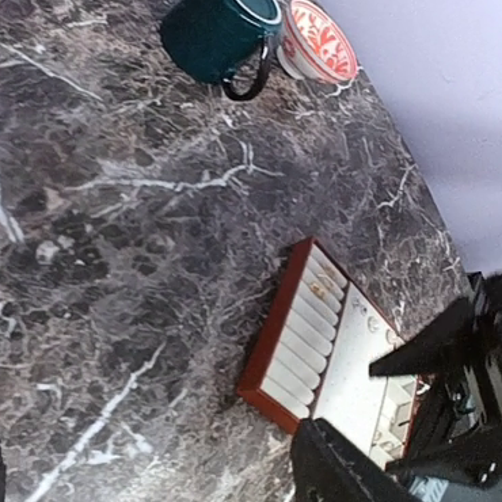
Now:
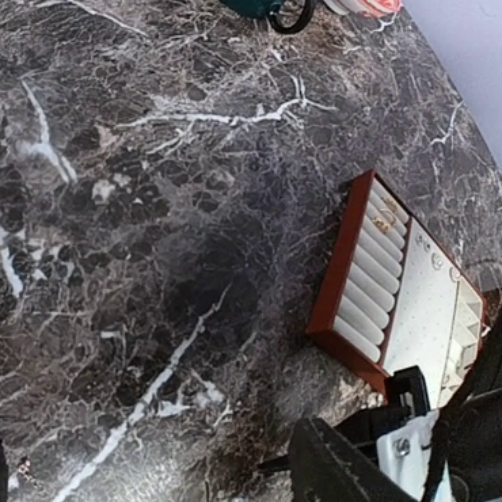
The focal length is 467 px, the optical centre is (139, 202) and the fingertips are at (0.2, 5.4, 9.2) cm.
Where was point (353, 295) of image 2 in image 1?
[284, 357]
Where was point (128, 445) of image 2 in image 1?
[59, 489]
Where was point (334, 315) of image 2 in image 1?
[264, 375]
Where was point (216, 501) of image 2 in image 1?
out of view
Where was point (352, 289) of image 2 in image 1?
[283, 352]
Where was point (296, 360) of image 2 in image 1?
[225, 416]
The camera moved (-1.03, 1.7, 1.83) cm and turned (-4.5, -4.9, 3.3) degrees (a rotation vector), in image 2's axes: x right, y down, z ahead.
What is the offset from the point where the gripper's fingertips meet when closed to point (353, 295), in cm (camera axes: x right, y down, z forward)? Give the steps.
In image 1: (284, 357)
Lens distortion: too large to triangulate
Estimated depth ~ 30.0 cm
Right of the camera ~ 15.1 cm
Down from the camera ~ 6.5 cm
Offset = (right, down, depth) - fingertips = (15.1, 6.5, 30.0) - (0.2, 5.4, 9.2) = (14.9, 1.1, 20.8) cm
If I closed now, would that point be between the fingertips? no
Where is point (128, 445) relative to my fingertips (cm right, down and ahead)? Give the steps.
In image 1: (59, 489)
Lens distortion: too large to triangulate
Estimated depth ~ 22.5 cm
Right of the camera ~ -0.6 cm
Down from the camera ~ 12.9 cm
Offset = (right, down, depth) - fingertips = (-0.6, 12.9, 22.5) - (0.2, 5.4, 9.2) = (-0.8, 7.5, 13.3) cm
If I closed now, would that point be between the fingertips? no
